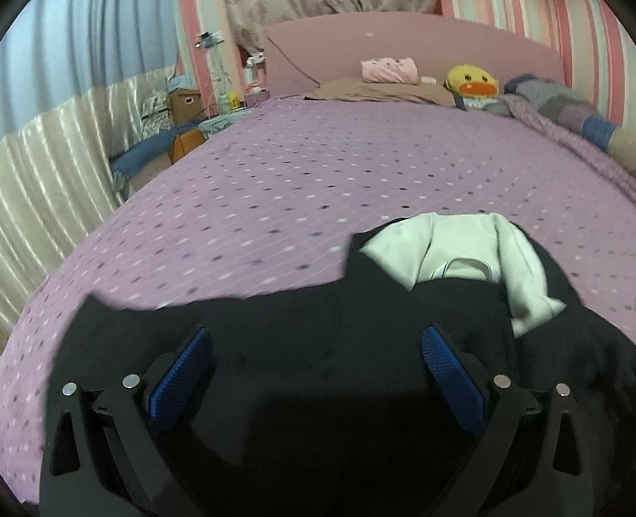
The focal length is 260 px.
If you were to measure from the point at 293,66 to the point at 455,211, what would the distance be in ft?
4.739

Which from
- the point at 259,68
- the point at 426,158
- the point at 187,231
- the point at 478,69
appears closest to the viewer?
the point at 187,231

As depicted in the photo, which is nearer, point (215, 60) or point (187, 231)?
point (187, 231)

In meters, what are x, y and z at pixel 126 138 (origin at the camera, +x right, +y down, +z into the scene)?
(-1.317, -0.828, 1.248)

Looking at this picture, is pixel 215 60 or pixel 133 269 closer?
pixel 133 269

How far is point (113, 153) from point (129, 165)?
0.415 metres

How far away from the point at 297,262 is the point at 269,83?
1.537 metres

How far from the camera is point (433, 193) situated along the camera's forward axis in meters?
0.335

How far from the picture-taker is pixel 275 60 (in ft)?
3.940

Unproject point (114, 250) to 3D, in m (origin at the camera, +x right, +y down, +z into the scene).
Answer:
(-0.334, -0.013, 0.324)

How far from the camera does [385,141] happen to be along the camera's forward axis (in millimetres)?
516

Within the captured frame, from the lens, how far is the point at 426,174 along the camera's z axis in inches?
15.02

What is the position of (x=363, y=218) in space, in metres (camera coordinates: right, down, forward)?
(0.055, -0.049, 0.305)

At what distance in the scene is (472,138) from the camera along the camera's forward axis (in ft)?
1.748

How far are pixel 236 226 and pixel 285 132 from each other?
0.453 m

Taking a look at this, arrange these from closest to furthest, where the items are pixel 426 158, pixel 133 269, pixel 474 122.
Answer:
pixel 133 269 < pixel 426 158 < pixel 474 122

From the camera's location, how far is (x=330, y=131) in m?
0.604

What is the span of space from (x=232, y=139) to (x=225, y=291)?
2.040 feet

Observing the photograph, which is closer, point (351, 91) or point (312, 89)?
point (351, 91)

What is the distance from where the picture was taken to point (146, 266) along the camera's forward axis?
28.1 centimetres

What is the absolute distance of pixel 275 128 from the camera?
0.704 m

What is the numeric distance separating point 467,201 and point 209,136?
1.582m

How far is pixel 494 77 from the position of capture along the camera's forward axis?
0.912 metres
